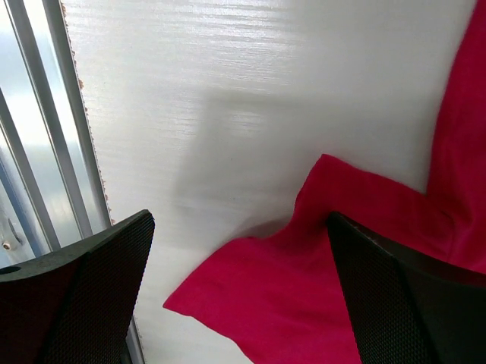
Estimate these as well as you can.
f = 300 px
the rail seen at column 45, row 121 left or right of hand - Left.
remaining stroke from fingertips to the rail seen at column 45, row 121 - 4.3 cm.
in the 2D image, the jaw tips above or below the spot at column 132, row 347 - Above.
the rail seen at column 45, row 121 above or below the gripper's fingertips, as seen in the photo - Above.
